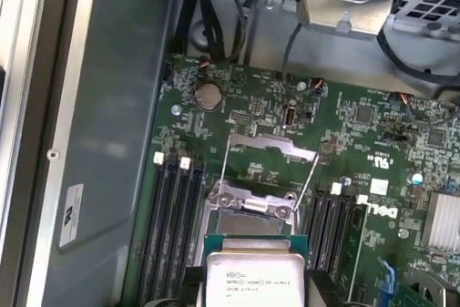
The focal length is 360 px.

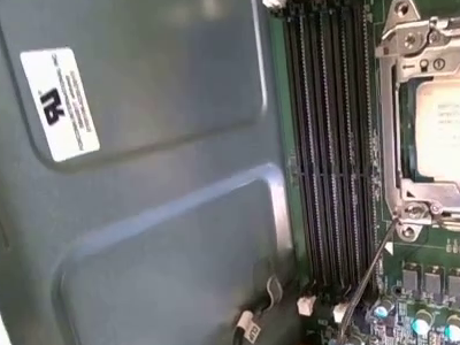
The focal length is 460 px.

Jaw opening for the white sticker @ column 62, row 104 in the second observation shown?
15 millimetres.

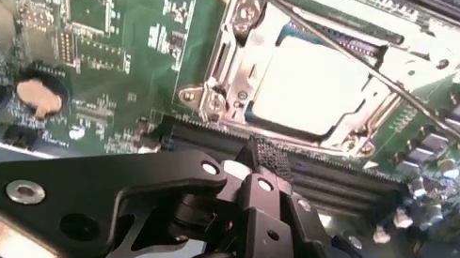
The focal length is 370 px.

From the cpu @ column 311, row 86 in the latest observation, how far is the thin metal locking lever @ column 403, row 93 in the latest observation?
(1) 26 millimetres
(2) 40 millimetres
(2)

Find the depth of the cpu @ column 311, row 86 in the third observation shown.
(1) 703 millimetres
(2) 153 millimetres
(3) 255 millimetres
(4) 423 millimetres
(2)

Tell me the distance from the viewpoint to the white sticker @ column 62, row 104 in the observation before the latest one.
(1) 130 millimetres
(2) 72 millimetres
(1)

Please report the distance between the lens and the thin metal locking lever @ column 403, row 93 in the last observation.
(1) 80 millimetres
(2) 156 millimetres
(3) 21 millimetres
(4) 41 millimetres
(2)

